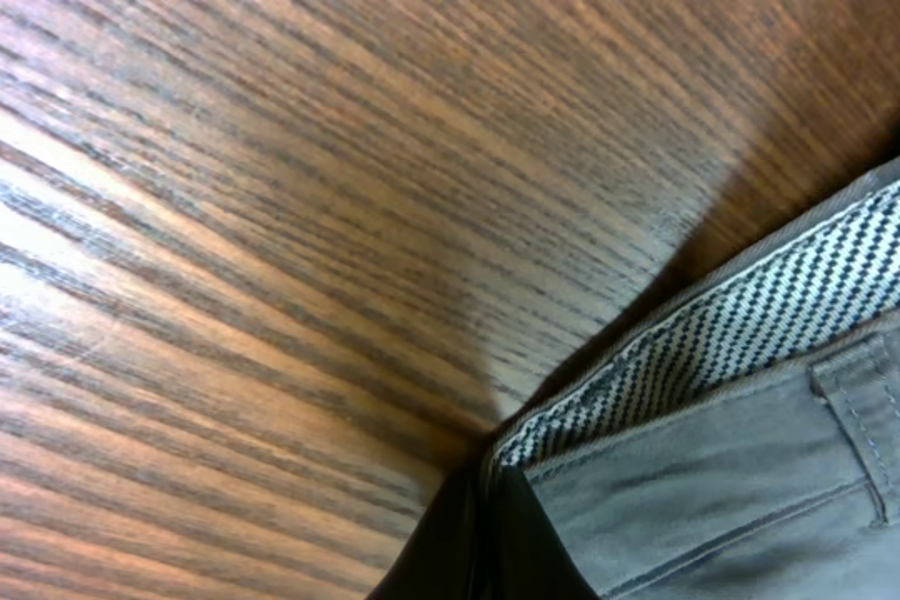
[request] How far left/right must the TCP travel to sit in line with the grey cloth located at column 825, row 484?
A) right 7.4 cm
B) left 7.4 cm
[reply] A
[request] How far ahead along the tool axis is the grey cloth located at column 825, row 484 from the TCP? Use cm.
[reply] 1.8 cm
